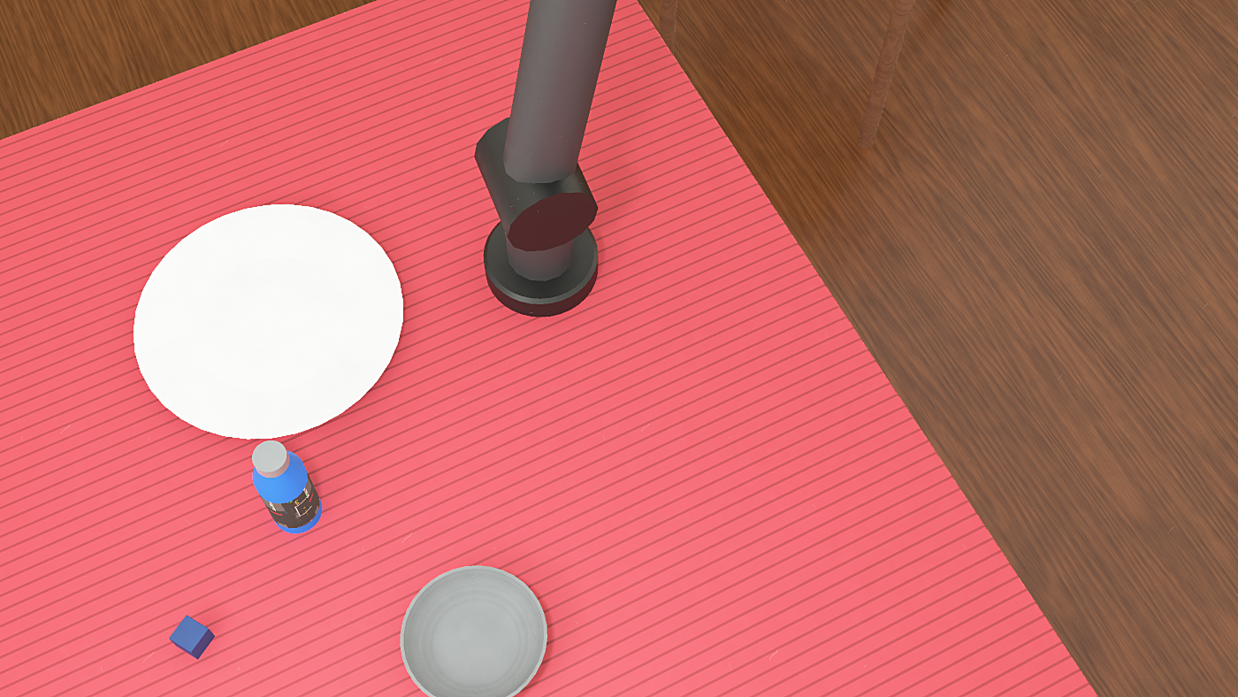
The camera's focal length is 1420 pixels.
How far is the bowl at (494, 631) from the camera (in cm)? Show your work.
Physical size ≈ 13.1 cm
Edges: (401, 631), (546, 631)
Size in the image = 546 - 401 = 145 px
Distance = focal length * physical size / size in the image = 1420 * 13.1 / 145 = 128.3 cm
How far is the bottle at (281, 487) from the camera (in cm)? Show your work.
Physical size ≈ 4.4 cm
Edges: (262, 497), (308, 474)
Size in the image = sqrt((308 - 262)^2 + (497 - 474)^2) = 51 px
Distance = focal length * physical size / size in the image = 1420 * 4.4 / 51 = 122.5 cm
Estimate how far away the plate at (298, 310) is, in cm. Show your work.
Physical size ≈ 26.7 cm
Edges: (139, 364), (397, 278)
Size in the image = sqrt((397 - 139)^2 + (364 - 278)^2) = 272 px
Distance = focal length * physical size / size in the image = 1420 * 26.7 / 272 = 139.4 cm
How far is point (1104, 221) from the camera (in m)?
2.348
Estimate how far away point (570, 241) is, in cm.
141.0
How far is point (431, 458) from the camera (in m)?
1.381
